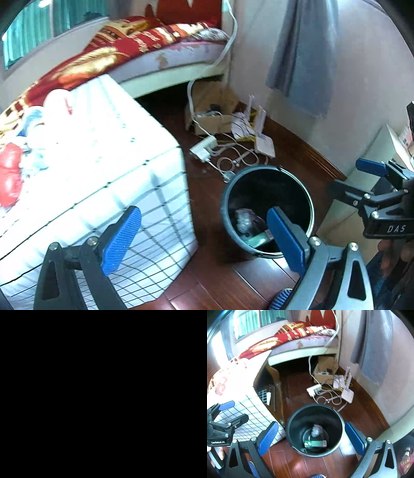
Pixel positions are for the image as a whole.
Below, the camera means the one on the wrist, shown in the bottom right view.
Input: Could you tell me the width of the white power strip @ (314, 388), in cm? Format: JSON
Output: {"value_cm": 8.1}
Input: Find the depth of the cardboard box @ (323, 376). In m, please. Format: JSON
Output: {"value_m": 0.752}
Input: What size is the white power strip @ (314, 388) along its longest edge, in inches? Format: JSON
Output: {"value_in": 5.3}
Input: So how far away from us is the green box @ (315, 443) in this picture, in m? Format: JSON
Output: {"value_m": 0.413}
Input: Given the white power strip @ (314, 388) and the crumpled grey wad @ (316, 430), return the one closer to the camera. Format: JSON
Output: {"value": "crumpled grey wad"}
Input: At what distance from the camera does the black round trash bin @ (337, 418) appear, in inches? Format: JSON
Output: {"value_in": 13.0}
